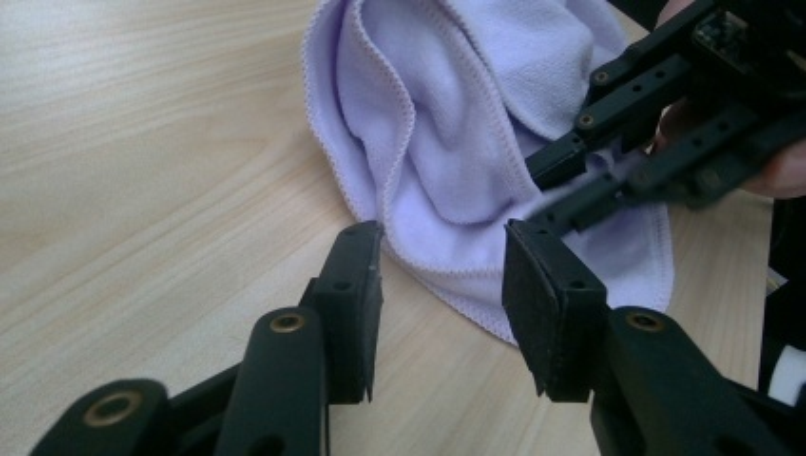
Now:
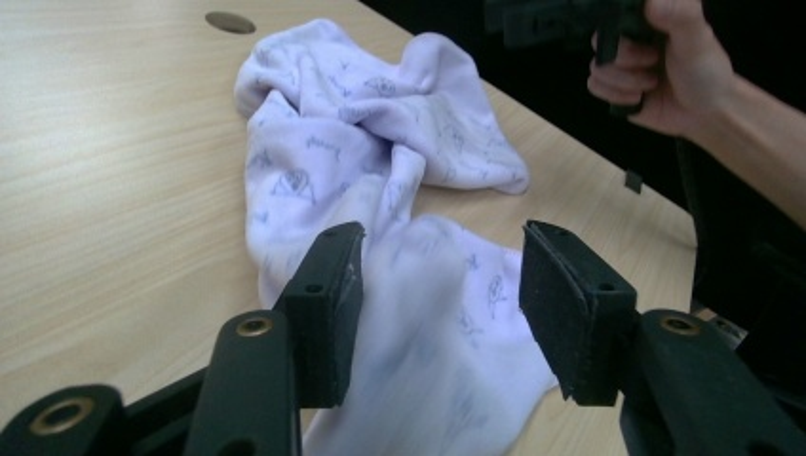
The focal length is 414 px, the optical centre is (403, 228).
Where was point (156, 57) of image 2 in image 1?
out of view
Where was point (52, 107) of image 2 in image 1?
out of view
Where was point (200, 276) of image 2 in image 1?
[169, 134]
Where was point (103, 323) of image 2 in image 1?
[28, 183]
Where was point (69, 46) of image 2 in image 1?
out of view
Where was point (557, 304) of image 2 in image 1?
on the gripper
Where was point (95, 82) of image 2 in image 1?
out of view
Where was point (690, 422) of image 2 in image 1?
on the gripper
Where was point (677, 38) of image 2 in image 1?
out of view
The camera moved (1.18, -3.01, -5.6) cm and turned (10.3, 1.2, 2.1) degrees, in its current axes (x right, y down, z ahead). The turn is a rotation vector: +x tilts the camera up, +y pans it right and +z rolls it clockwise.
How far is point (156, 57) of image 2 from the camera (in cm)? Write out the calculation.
Match in image 1: out of view, so can't triangulate
Estimated depth ≈ 34.3 cm
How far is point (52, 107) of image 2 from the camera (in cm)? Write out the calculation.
Match in image 1: out of view, so can't triangulate
Estimated depth ≈ 26.6 cm
